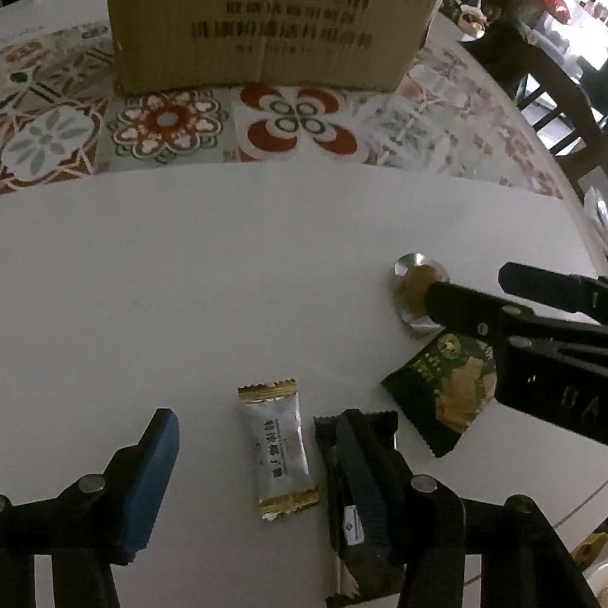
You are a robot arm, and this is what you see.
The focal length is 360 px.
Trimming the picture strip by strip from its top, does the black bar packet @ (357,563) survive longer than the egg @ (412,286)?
yes

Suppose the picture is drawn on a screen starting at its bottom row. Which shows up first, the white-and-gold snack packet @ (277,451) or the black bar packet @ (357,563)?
the black bar packet

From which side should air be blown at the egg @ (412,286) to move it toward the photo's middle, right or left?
right

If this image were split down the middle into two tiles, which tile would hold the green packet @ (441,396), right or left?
right

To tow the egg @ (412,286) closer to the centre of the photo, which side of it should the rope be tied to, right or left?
left

